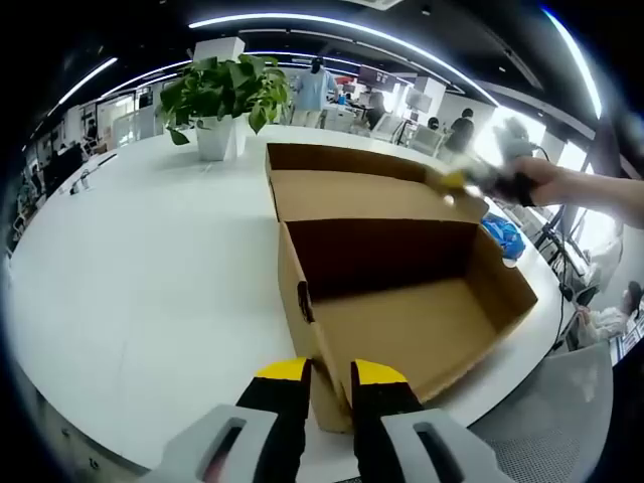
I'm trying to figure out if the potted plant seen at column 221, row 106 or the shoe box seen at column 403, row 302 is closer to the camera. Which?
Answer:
The shoe box.
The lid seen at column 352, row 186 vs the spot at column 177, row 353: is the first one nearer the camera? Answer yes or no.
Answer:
No.
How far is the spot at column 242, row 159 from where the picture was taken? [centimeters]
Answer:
Roughly 47.5 cm.
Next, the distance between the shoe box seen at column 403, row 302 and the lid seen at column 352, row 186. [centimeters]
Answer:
Roughly 15.4 cm.
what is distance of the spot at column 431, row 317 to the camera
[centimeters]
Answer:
Roughly 22.1 cm.
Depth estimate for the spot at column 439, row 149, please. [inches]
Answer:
Roughly 108.2 in.
